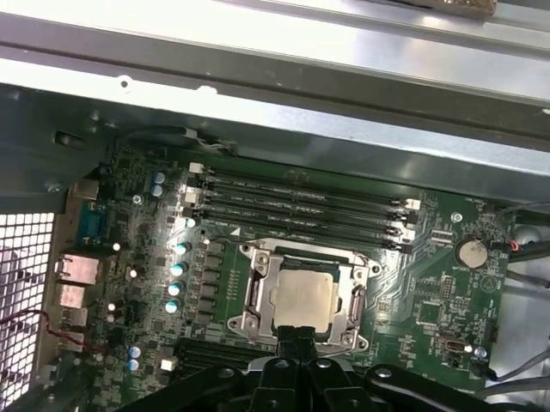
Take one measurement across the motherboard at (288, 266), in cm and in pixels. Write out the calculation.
True size ≈ 28.8 cm
Edge pixels: (98, 277), (507, 255)
Size in pixels = sqrt((507 - 98)^2 + (277 - 255)^2) = 410 px
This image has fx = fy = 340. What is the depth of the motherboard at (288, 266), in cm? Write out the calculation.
Distance from the camera = focal length * true size / size in pixels = 340 * 28.8 / 410 = 23.9 cm
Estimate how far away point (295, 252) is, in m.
0.24
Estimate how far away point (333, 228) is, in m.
0.24
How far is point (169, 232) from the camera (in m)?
0.24
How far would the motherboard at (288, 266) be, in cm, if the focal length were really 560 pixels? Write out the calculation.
Distance from the camera = focal length * true size / size in pixels = 560 * 28.8 / 410 = 39.3 cm
